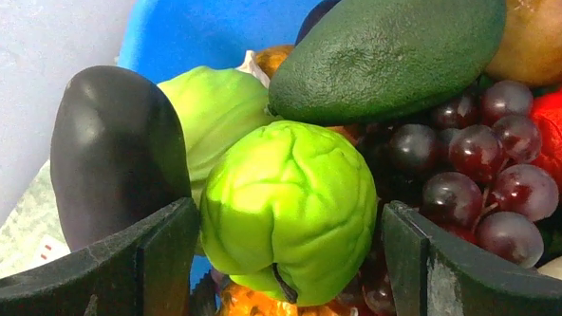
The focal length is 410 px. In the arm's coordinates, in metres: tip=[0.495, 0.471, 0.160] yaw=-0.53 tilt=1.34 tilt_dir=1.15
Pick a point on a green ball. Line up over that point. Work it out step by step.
Green ball: at (288, 201)
Going straight down, the gripper lands at: (289, 210)
Gap right in the picture ≈ 0.009 m
Gap up in the picture ≈ -0.003 m
Picture right, in the arm's axes = (cos(yaw), sin(yaw)) = (cos(-0.53), sin(-0.53)) = (0.863, -0.506)
Picture up, in the arm's axes = (-sin(yaw), cos(yaw)) = (0.506, 0.863)
Move = gap right * picture right + gap up * picture up = 0.009 * (0.863, -0.506) + (-0.003) * (0.506, 0.863) = (0.006, -0.007) m
New position = tip + move = (0.495, 0.471) + (0.006, -0.007) = (0.501, 0.464) m
Length of the move = sqrt(0.006^2 + (-0.007)^2) = 0.009 m
Lined up before the move (within 0.02 m)? 0.009 < 0.02, so yes
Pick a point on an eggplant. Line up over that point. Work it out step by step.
Eggplant: at (118, 154)
Going straight down, the gripper lands at: (289, 210)
Gap right in the picture ≈ -0.030 m
Gap up in the picture ≈ 0.006 m
Picture right, in the arm's axes = (cos(yaw), sin(yaw)) = (cos(-0.53), sin(-0.53)) = (0.863, -0.506)
Picture up, in the arm's axes = (-sin(yaw), cos(yaw)) = (0.506, 0.863)
Move = gap right * picture right + gap up * picture up = -0.030 * (0.863, -0.506) + 0.006 * (0.506, 0.863) = (-0.023, 0.020) m
New position = tip + move = (0.495, 0.471) + (-0.023, 0.020) = (0.472, 0.491) m
Length of the move = sqrt((-0.023)^2 + 0.020^2) = 0.030 m
Lined up before the move (within 0.02 m)? 0.030 >= 0.02, so no
